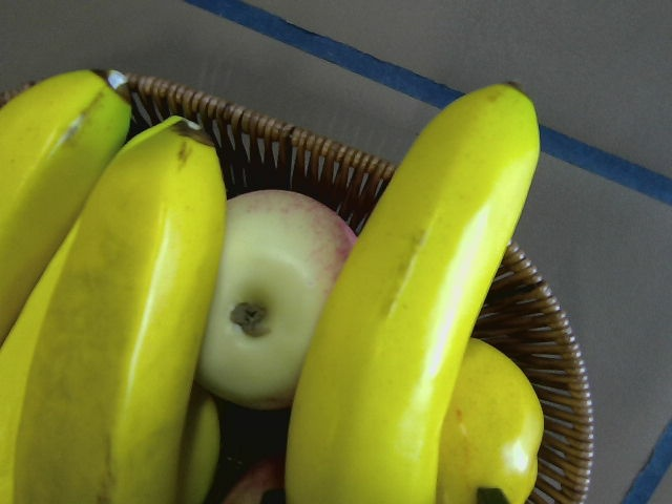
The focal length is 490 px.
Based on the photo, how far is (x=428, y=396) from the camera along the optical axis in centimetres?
12.7

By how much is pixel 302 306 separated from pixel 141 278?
0.164ft

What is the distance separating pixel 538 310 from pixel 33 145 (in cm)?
18.3

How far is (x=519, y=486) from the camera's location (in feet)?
0.503

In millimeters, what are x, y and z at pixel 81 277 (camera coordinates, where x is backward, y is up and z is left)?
(-129, -7, 68)

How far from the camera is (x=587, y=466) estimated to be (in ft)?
0.593

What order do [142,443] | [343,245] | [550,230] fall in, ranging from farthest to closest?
[550,230] > [343,245] > [142,443]

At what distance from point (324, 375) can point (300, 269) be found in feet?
0.124

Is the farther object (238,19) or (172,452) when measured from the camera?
(238,19)

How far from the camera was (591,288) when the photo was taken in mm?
216

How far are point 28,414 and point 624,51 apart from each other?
0.252 meters

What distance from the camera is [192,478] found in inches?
7.23

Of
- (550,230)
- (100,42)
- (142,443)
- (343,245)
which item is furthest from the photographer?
(100,42)

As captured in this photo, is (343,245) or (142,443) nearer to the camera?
(142,443)

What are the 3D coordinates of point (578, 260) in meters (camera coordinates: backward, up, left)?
(-0.215, -0.005, -0.107)

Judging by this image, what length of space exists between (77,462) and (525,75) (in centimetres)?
21.5

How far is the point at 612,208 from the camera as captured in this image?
211 mm

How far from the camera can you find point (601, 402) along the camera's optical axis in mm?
220

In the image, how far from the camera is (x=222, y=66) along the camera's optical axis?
0.750 feet

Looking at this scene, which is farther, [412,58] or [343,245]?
[412,58]

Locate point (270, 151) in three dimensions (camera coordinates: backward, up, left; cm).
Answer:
(-19.1, 3.9, 2.6)

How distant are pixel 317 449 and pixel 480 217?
0.252 ft

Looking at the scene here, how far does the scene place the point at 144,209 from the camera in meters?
0.131
